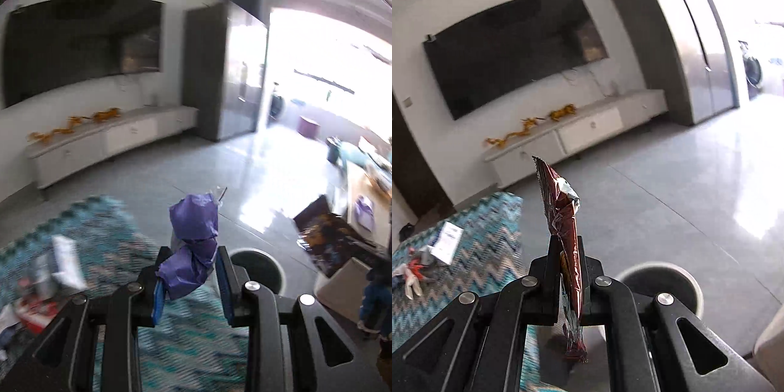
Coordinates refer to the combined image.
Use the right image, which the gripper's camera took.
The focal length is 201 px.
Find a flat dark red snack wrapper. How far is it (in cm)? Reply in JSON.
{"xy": [567, 216], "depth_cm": 10.0}
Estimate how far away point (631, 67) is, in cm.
174.7
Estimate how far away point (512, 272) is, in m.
0.337
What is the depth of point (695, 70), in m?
1.287
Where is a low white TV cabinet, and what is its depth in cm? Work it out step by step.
Pixel: (578, 132)
Endpoints: (568, 115), (584, 149)
Apparent size = √((584 − 568)² + (149 − 115)²) = 38 px
True size ≈ 31.5 cm
Distance from the camera = focal length × true size ÷ apparent size = 201 × 31.5 ÷ 38 = 166.6 cm
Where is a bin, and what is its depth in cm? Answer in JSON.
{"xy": [662, 281], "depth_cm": 44.4}
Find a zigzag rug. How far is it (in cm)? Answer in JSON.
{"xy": [477, 249], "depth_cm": 41.5}
